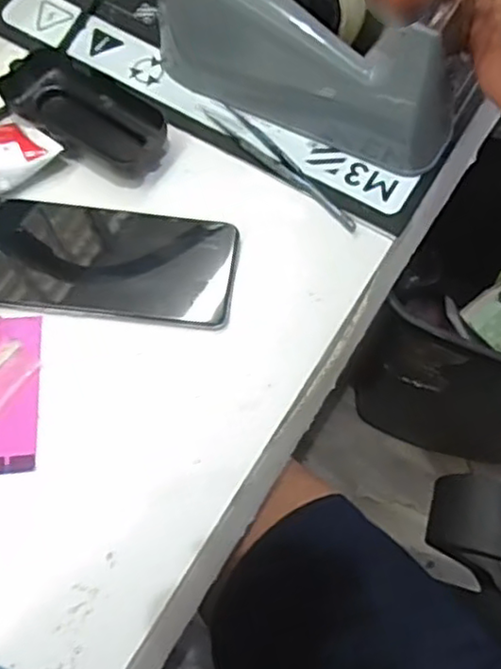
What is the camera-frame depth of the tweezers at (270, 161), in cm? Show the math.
Edges: (204, 106), (357, 228)
Actual size parallel to the image plane ≈ 12.9 cm
Size in the image = √((357 − 204)² + (228 − 106)²) = 196 px
Focal length ≈ 660 px
Depth = focal length × actual size ÷ size in the image = 660 × 12.9 ÷ 196 = 43.4 cm
